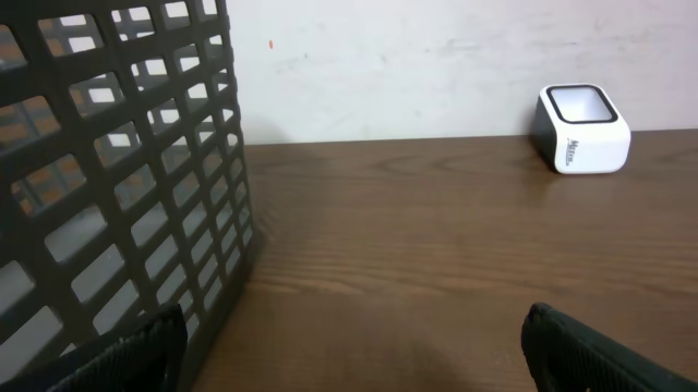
[INFO] range to the grey basket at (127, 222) from gripper tips: 12.4 centimetres
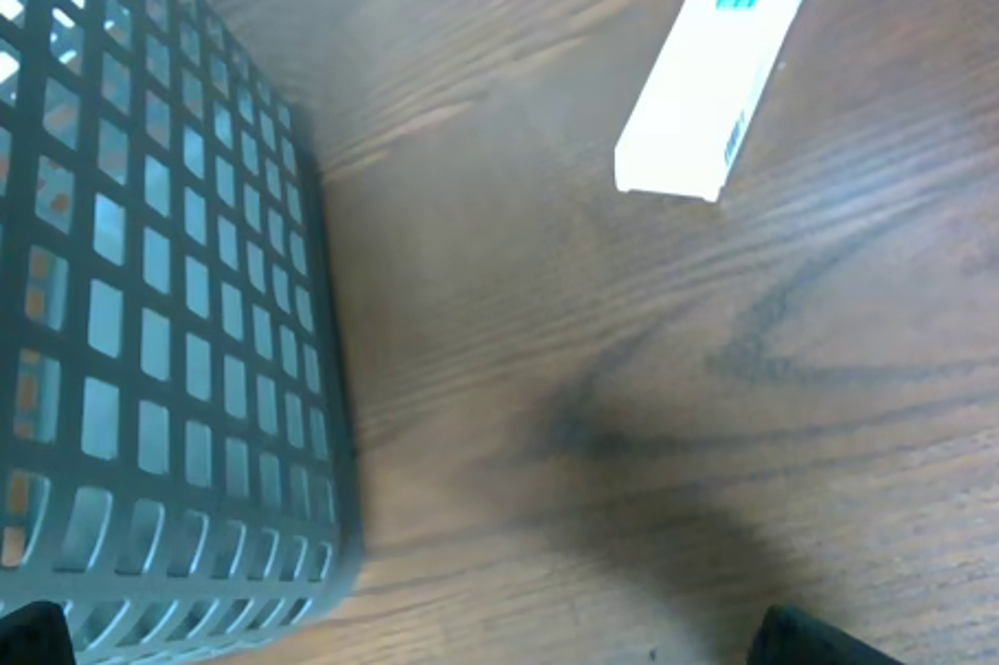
[INFO] range to the grey basket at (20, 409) from gripper tips: 13.9 centimetres
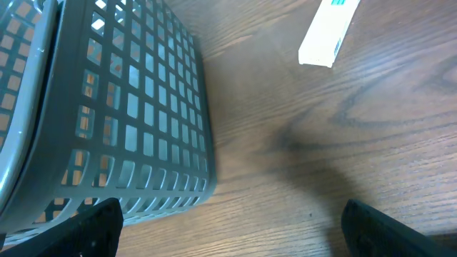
[INFO] range to the grey basket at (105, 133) from gripper tips: 13.7 centimetres
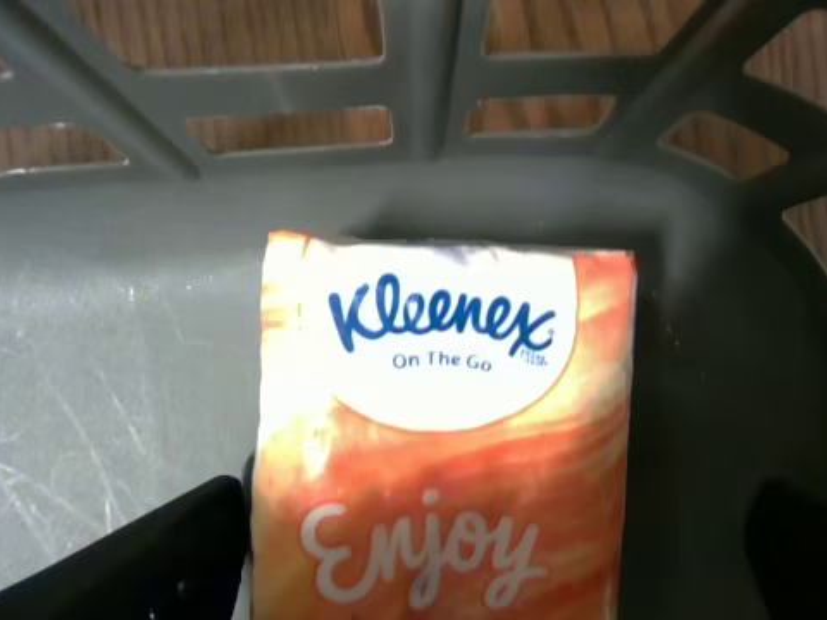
[INFO] range to the orange-and-white Kleenex tissue pack from gripper tips: 2.8 centimetres
